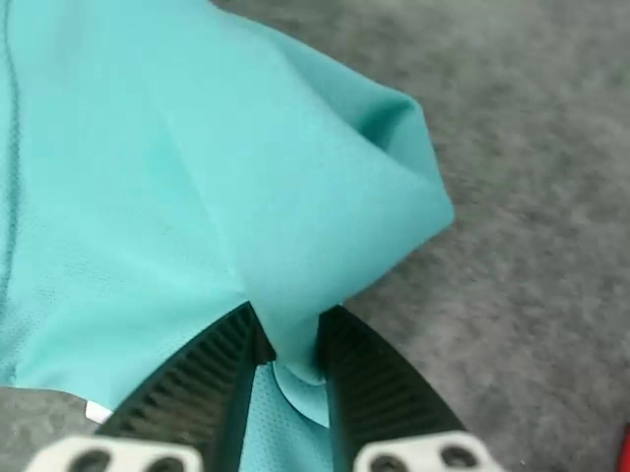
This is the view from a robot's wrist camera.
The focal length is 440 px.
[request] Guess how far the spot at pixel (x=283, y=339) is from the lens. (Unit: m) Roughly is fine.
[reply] 0.13m
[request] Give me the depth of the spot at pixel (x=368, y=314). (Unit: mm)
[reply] 176mm
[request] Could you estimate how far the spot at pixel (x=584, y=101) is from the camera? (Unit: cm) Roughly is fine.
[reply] 16cm
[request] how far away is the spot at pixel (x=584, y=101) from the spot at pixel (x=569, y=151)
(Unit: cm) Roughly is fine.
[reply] 2cm
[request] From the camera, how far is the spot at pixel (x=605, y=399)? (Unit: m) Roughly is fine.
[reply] 0.18m
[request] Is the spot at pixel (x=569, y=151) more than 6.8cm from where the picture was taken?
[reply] yes
